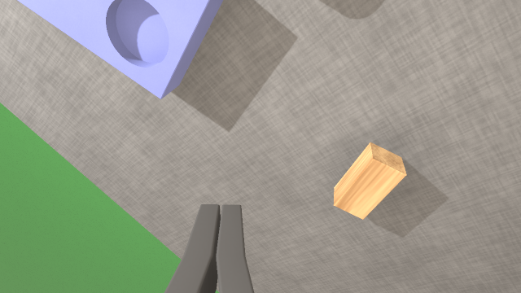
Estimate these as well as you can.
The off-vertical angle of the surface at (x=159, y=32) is 90°.
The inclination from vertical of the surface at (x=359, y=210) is 90°.
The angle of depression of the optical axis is 55°.
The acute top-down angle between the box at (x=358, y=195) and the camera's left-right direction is 67°.
